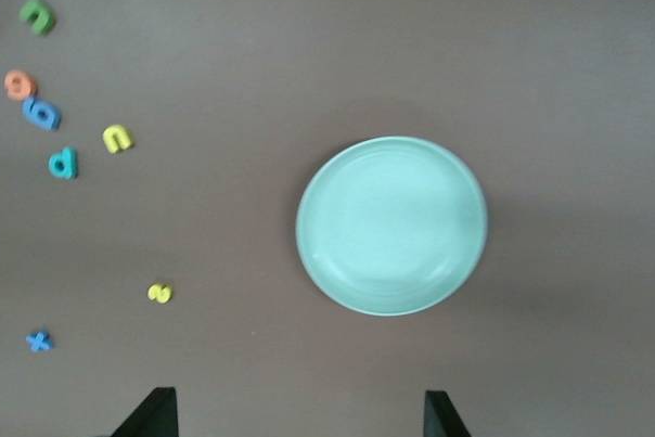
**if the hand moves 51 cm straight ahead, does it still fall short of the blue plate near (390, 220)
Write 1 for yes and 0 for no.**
0

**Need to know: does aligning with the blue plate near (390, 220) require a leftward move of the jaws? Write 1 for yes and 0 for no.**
0

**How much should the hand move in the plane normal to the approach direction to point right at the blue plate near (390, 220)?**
7.8 cm to the right, 5.3 cm up

